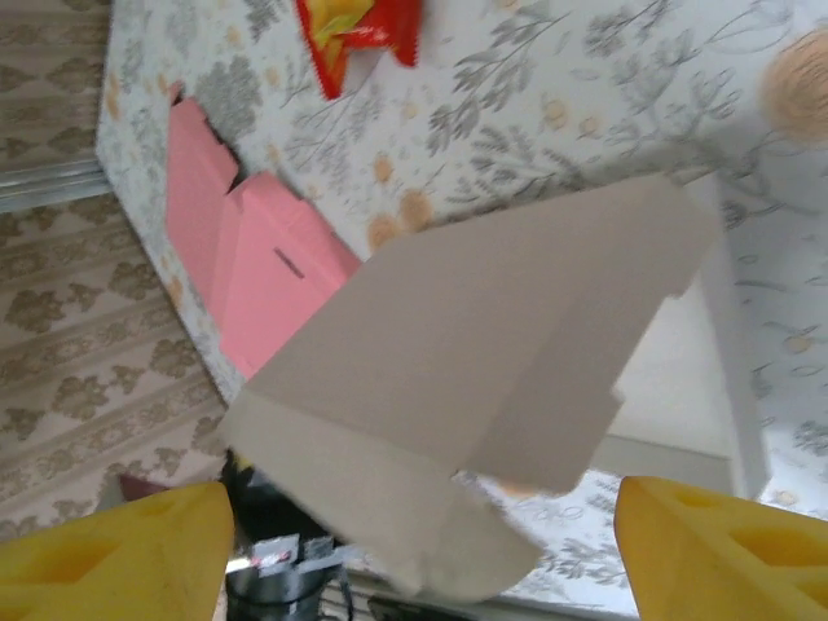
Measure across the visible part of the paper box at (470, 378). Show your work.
Physical span ≈ 15.9 cm
Opposite edges: (340, 534), (638, 178)
Span in pixels = √((638 - 340)² + (534 - 178)²) = 464 px
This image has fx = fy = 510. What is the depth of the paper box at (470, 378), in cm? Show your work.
Depth = focal length · physical span / span in pixels = 510 · 15.9 / 464 = 17.5 cm
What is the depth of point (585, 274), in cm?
15.8
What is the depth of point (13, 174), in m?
0.73
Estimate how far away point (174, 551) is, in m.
0.07
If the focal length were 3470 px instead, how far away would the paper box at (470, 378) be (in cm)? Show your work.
Depth = focal length · physical span / span in pixels = 3470 · 15.9 / 464 = 118.9 cm
